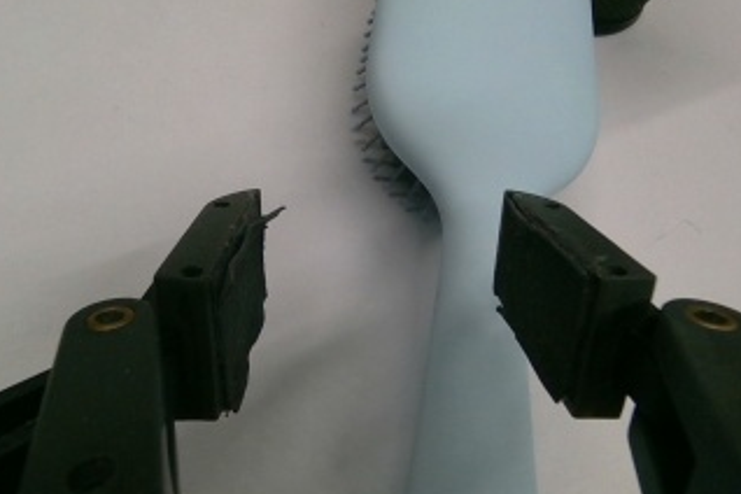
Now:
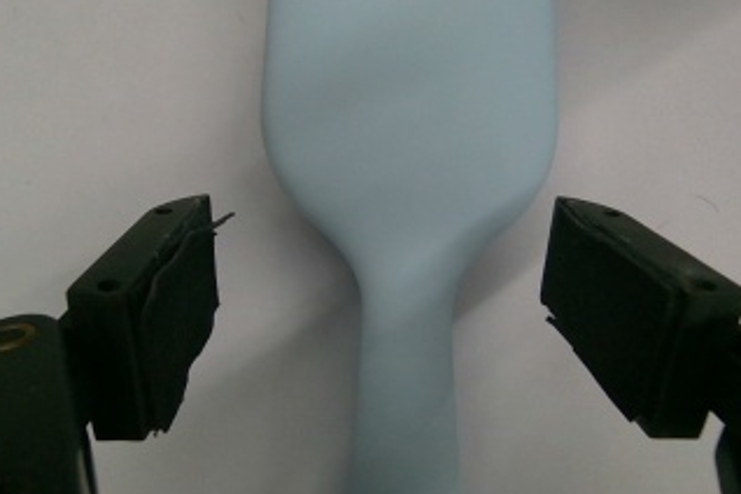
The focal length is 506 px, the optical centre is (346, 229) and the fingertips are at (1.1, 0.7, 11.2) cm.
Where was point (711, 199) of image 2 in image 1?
[694, 224]
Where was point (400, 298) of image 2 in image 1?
[481, 218]
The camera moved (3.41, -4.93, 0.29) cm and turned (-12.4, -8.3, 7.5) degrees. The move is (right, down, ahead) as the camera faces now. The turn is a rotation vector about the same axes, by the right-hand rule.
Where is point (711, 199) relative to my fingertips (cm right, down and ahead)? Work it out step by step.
In image 1: (694, 224)
Lens distortion: small
With the camera's turn undone = (694, 224) rotated by (12.4, 8.3, -7.5) degrees = (820, 46)
Shift in y = 46 - 199 = -153 px
Pixels from centre = 46 - 229 = -183 px
Depth = (focal length * move down - pixels from centre * move ahead) / shift = (506 * (-4.93) - (-183) * 0.29) / (-153) = (-2494.58 - (-53.07)) / (-153) = -2441.51 / (-153) = 16.0 cm
Right of the camera = (x - centre x) * depth / focal length = (711 - 346) * 16.0 / 506 = 11.5 cm
Down from the camera = (y - centre y) * depth / focal length = (199 - 229) * 16.0 / 506 = -0.9 cm
From the fingertips = (right, down, depth) - fingertips = (11.5, -0.9, 16.0) - (1.1, 0.7, 11.2) = (10.4, -1.6, 4.8) cm
Would the fingertips close on that exact spot? no
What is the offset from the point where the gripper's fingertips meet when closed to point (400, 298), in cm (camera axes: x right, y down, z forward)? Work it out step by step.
In image 1: (481, 218)
Lens distortion: small
With the camera's turn undone = (481, 218) rotated by (12.4, 8.3, -7.5) degrees = (559, 78)
Shift in y = 78 - 298 = -220 px
Pixels from centre = 78 - 229 = -151 px
Depth = (focal length * move down - pixels from centre * move ahead) / shift = (506 * (-4.93) - (-151) * 0.29) / (-220) = (-2494.58 - (-43.79)) / (-220) = -2450.79 / (-220) = 11.1 cm
Right of the camera = (x - centre x) * depth / focal length = (400 - 346) * 11.1 / 506 = 1.2 cm
Down from the camera = (y - centre y) * depth / focal length = (298 - 229) * 11.1 / 506 = 1.5 cm
From the fingertips = (right, down, depth) - fingertips = (1.2, 1.5, 11.1) - (1.1, 0.7, 11.2) = (0.1, 0.8, -0.1) cm
Would the fingertips close on that exact spot? yes
